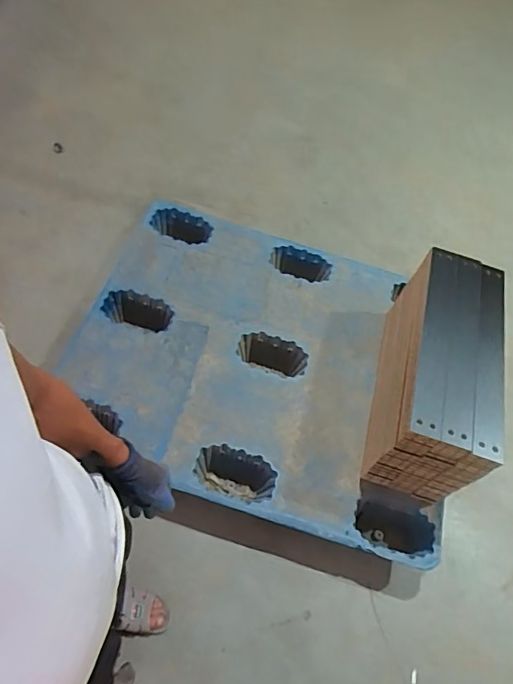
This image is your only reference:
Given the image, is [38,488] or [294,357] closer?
[38,488]

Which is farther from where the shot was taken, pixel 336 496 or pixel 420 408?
pixel 336 496

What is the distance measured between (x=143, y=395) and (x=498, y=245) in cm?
164.6

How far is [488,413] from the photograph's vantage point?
1.157 m

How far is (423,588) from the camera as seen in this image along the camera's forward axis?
1380 millimetres

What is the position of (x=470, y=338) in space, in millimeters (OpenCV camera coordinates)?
(570, -9, 1289)

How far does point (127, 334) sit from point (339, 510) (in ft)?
2.773

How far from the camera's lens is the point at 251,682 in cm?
124.3

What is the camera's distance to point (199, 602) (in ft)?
4.315

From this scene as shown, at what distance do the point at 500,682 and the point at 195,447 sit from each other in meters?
1.032

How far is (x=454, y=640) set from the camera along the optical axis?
133.5 cm

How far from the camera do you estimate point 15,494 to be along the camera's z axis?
29.5 cm

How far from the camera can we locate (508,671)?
1.312 metres

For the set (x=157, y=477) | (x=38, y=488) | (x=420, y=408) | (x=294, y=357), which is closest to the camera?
(x=38, y=488)

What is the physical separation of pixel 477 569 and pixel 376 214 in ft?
4.735

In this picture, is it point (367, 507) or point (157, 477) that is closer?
point (157, 477)

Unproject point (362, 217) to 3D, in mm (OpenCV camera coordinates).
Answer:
(472, -556, 2152)

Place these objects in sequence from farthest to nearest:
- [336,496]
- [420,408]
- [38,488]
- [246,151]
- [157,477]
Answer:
1. [246,151]
2. [336,496]
3. [420,408]
4. [157,477]
5. [38,488]

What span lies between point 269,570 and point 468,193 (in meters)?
2.136

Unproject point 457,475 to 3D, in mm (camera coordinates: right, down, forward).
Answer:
(503, 333, 1207)

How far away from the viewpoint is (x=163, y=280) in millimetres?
1677

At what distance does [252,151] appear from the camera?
2.268m

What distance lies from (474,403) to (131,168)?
1.690m
